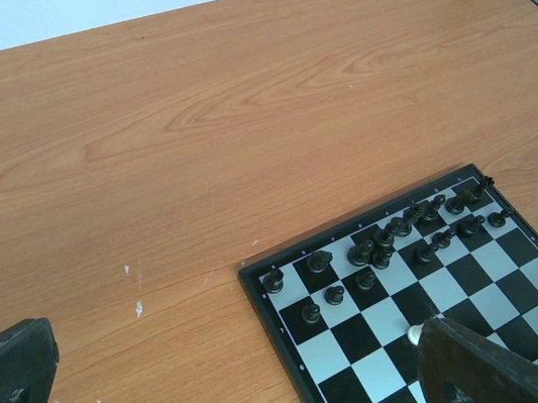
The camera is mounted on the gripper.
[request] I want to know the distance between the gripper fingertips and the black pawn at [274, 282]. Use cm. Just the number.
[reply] 24.1
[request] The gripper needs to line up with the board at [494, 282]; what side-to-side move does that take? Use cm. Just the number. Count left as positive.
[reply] -23.3
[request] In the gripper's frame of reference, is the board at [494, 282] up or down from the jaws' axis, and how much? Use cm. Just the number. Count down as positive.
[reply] 14.3
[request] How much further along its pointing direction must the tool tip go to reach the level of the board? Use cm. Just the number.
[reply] 21.8
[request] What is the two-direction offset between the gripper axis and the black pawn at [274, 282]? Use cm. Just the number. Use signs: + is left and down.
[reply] -3.2, 13.0
